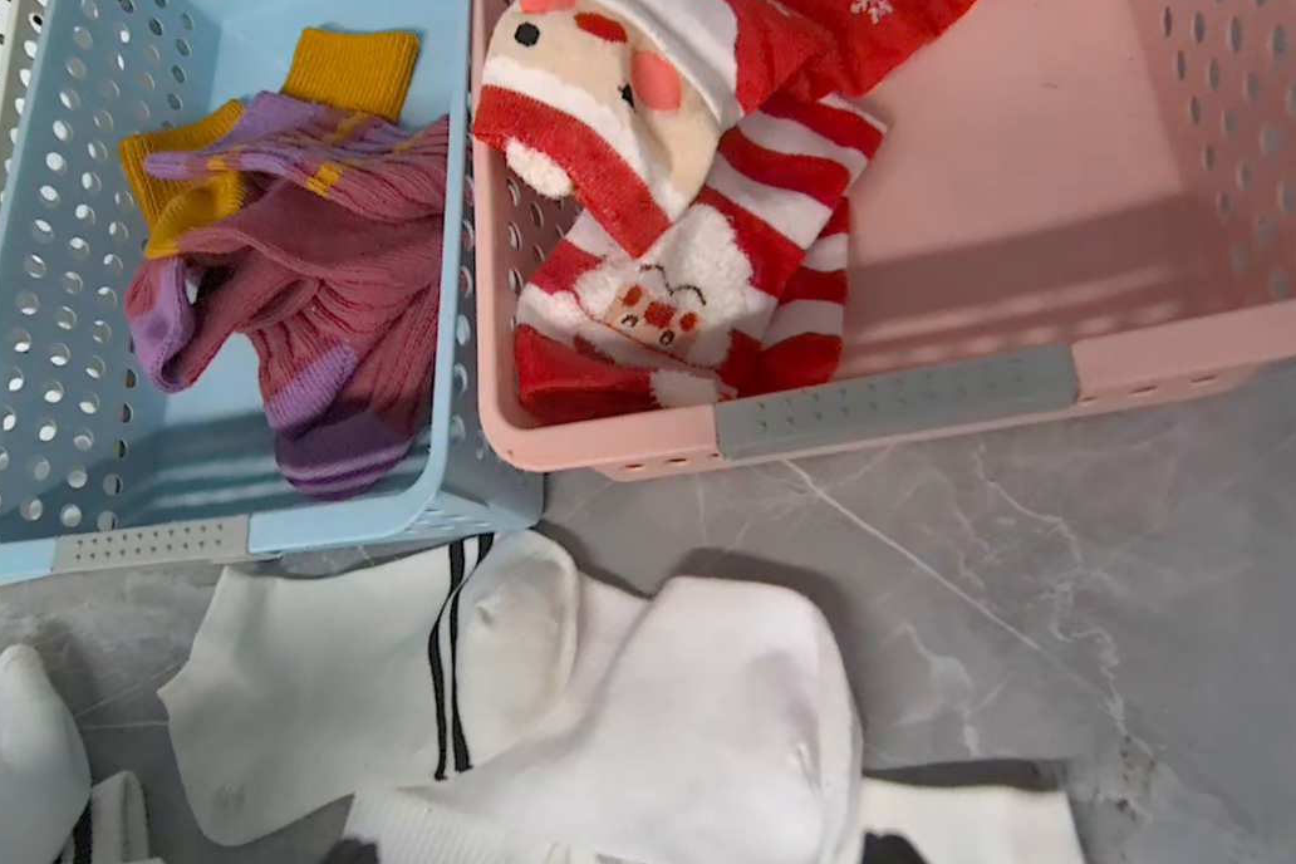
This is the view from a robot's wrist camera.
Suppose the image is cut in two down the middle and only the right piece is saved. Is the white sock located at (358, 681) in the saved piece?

no

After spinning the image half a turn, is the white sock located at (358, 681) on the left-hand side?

no

